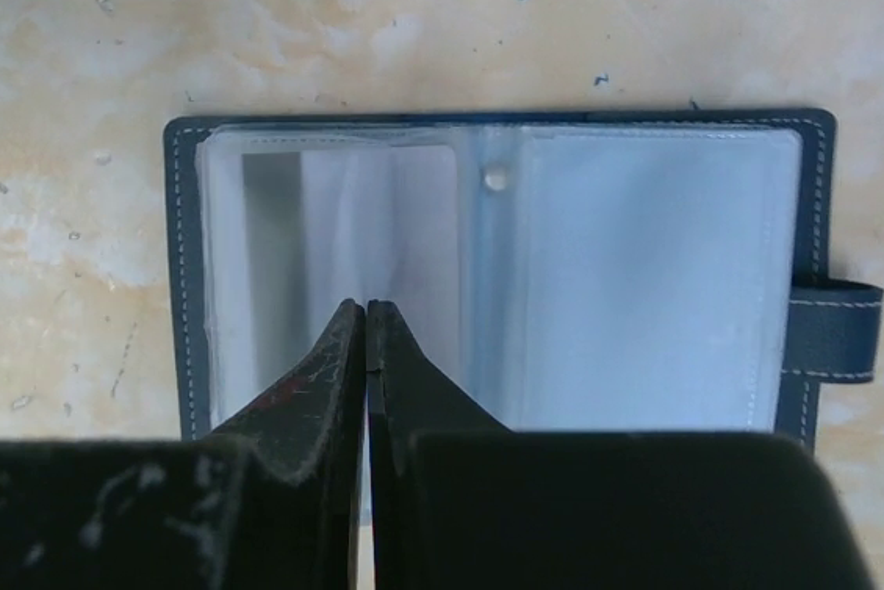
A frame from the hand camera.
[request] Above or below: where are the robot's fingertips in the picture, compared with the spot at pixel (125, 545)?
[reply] Above.
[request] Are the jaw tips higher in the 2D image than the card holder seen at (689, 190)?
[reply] No.
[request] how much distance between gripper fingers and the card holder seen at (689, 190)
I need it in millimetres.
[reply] About 79 mm.
